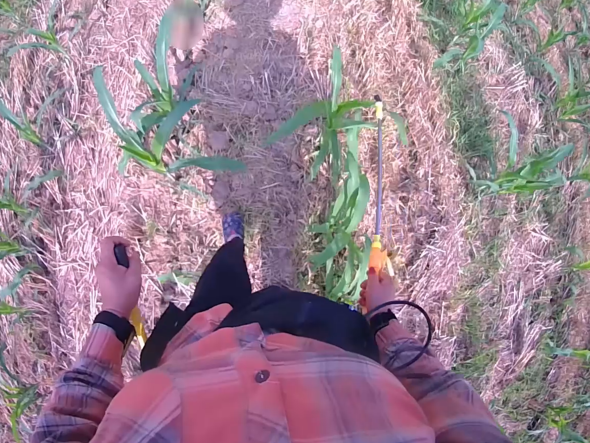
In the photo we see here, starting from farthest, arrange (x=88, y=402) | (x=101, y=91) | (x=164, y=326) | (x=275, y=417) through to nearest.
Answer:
(x=101, y=91)
(x=164, y=326)
(x=88, y=402)
(x=275, y=417)

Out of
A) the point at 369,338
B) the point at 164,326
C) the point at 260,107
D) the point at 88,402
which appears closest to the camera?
the point at 88,402

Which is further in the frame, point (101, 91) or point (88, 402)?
point (101, 91)

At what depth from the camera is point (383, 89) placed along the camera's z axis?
51.98 inches

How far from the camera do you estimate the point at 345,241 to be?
1040mm

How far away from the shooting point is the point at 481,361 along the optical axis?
1.24 m

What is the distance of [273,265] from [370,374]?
98.1cm

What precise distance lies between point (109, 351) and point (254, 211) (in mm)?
913

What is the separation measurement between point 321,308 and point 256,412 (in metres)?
0.20

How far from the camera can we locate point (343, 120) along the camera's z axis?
1070 mm

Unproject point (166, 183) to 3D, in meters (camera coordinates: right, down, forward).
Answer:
(-0.544, -0.159, 1.251)

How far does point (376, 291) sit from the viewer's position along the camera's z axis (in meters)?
0.59

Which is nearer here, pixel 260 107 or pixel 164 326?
pixel 164 326

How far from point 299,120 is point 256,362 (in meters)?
1.15

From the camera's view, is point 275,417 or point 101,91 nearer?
point 275,417

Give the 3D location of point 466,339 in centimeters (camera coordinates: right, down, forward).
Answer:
(84.2, 58.3, 129.0)

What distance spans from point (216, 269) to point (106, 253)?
453 mm

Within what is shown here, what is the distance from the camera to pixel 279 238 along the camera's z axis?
1234 millimetres

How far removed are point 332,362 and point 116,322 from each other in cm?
31.2

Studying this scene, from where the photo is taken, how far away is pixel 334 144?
1.11 metres

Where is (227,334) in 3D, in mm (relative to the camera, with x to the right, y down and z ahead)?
(-73, 125, 326)

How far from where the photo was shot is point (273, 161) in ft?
4.12

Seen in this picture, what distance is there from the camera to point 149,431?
164mm
